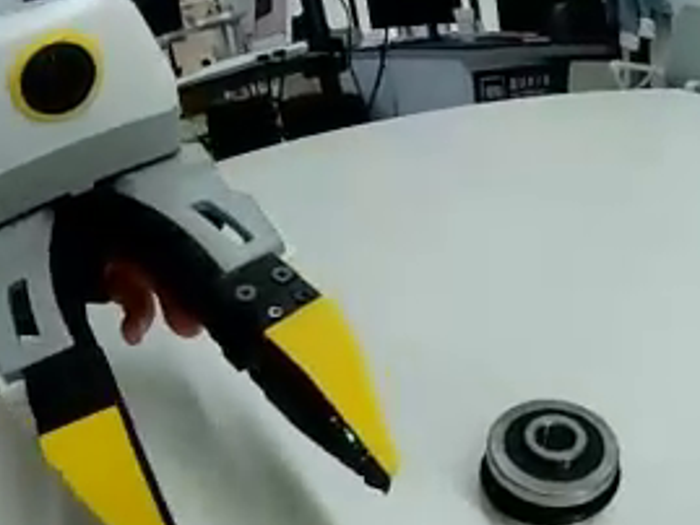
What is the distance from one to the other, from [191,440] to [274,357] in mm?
88

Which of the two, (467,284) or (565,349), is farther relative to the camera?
(467,284)

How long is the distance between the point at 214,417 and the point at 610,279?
8.28 inches

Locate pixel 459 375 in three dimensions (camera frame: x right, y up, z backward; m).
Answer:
(0.044, -0.044, -0.213)

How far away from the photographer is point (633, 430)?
171mm

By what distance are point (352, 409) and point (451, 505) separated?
0.194 ft

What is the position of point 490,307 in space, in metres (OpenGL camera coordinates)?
(0.067, -0.020, -0.257)

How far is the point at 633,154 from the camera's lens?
49.7cm

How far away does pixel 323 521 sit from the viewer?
0.504 feet

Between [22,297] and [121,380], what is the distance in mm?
118

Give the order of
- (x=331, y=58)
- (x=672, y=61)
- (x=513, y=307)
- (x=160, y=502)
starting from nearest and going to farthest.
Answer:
(x=160, y=502) → (x=513, y=307) → (x=331, y=58) → (x=672, y=61)

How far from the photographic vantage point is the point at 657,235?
0.318 meters

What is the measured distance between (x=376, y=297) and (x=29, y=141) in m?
0.183

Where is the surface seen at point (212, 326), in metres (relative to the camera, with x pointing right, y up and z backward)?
(-0.038, -0.017, -0.149)

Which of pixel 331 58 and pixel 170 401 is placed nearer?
pixel 170 401

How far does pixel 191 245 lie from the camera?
0.152m

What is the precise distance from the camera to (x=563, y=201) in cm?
38.1

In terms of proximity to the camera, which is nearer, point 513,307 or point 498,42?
point 513,307

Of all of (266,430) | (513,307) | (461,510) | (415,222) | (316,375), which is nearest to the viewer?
(316,375)

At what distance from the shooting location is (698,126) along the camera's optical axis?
637mm

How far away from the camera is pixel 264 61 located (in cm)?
73.8

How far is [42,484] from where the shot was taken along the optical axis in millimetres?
180

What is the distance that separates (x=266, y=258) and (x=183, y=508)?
0.089 meters
